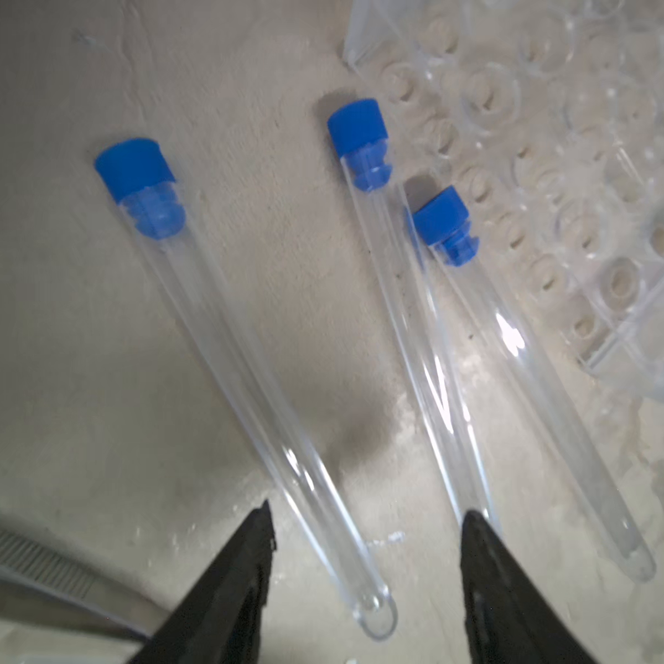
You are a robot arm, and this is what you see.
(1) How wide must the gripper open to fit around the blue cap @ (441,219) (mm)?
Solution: 14 mm.
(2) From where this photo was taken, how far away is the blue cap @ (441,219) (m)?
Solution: 0.11 m.
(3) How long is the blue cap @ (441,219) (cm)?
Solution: 2 cm.
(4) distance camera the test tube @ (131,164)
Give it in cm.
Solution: 10 cm.
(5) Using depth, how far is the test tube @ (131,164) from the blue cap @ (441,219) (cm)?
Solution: 8 cm.
